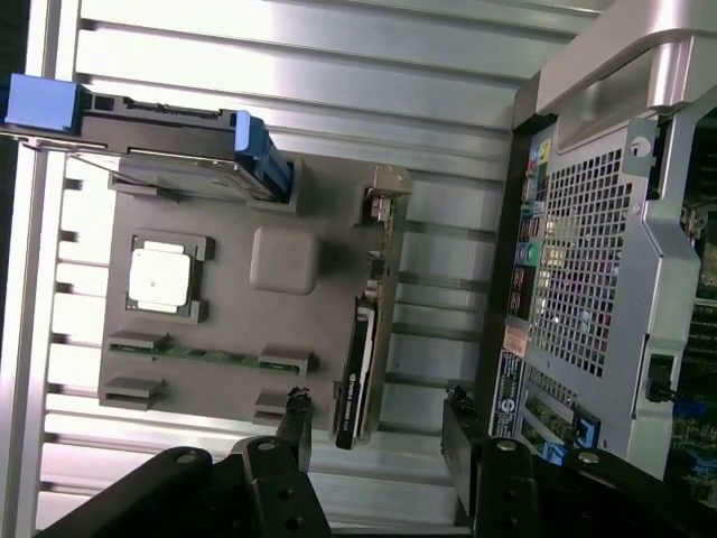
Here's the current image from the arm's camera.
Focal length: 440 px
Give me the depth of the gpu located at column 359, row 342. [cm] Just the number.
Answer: 26.4
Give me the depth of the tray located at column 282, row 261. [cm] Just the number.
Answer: 19.6
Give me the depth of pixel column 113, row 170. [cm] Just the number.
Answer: 24.2
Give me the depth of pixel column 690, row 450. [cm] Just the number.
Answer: 33.6
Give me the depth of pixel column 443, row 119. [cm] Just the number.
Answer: 33.7
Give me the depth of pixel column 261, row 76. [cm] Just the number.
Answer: 33.4
